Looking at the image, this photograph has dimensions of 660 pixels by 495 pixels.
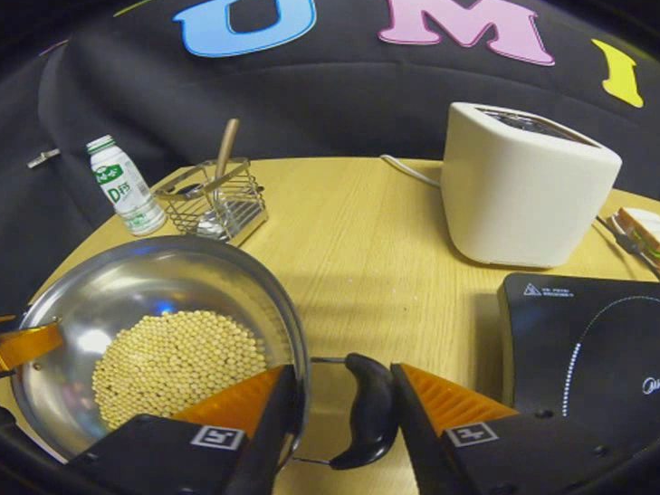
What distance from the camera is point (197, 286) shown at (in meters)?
0.206

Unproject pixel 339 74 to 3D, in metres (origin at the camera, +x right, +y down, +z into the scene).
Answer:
(0.016, -0.420, 0.455)

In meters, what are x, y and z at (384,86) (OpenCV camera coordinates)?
(0.106, -0.388, 0.457)

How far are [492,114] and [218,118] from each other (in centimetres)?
65.4

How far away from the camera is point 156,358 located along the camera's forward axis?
17.1 centimetres

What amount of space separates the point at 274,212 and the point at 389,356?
25.7 cm

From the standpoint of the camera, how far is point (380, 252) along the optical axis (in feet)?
0.896

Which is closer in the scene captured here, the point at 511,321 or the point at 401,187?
the point at 511,321

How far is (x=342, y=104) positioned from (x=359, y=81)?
7.7 cm

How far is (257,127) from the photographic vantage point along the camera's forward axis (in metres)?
0.610

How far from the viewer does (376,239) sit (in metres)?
0.289

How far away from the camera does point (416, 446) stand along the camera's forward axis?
66mm

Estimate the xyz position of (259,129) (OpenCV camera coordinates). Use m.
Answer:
(-0.179, -0.345, 0.616)

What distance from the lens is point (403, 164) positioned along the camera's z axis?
42.3cm

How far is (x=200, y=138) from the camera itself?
2.106 ft

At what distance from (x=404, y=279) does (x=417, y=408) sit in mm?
165

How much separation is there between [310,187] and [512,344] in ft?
1.154

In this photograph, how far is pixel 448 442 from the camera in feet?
0.173

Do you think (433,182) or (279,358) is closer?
(279,358)

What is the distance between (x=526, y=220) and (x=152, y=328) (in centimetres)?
33.7

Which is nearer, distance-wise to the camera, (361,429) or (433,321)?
(361,429)

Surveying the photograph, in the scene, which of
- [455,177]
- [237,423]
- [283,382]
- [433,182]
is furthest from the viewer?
[433,182]

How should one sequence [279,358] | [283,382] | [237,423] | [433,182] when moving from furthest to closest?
1. [433,182]
2. [279,358]
3. [283,382]
4. [237,423]
